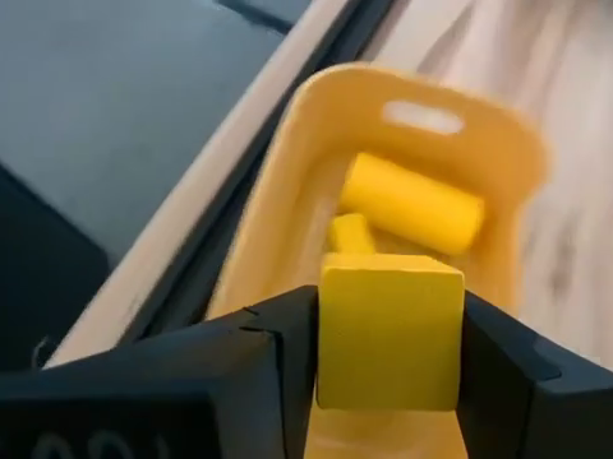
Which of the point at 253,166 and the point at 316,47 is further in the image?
the point at 316,47

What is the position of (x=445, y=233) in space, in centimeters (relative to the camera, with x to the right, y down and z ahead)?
(6.0, 0.2, 17.4)

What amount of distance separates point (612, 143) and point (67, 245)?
0.85 metres

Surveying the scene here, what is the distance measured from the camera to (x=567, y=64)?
10.05 inches

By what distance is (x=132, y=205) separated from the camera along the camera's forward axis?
1.09 metres

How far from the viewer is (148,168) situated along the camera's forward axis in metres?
1.13

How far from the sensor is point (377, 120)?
7.25 inches

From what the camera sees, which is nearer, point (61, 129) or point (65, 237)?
point (65, 237)

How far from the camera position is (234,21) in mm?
1360

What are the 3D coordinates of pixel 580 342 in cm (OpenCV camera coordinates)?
(13.0, 5.4, 18.5)

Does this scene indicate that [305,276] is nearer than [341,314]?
No

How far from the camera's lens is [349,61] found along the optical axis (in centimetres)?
23.0

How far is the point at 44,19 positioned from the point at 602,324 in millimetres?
1626

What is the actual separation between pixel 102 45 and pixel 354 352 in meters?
1.48

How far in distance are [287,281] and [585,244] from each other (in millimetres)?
157

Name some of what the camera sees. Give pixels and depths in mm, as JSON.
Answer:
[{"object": "yellow cylinder", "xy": [411, 205], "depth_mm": 175}, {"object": "yellow cube block", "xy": [388, 330], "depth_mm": 83}]

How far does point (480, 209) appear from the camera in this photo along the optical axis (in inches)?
6.80

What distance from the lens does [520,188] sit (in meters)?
0.17
